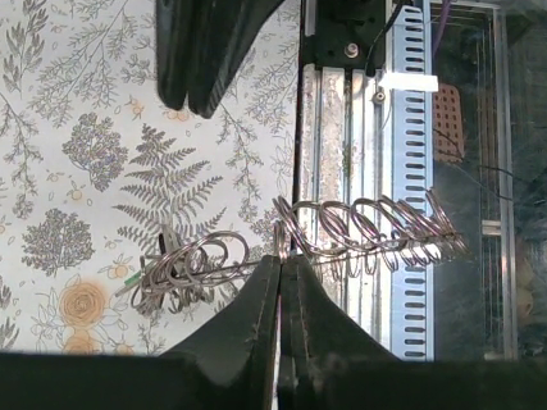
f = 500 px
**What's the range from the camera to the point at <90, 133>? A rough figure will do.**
The depth is 47 centimeters.

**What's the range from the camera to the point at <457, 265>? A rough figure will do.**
The depth is 46 centimeters.

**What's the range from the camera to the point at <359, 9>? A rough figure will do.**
The depth is 49 centimeters.

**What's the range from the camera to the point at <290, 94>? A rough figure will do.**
The depth is 48 centimeters.

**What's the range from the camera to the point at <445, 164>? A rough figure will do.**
The depth is 48 centimeters.

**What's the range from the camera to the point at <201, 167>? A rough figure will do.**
The depth is 47 centimeters.

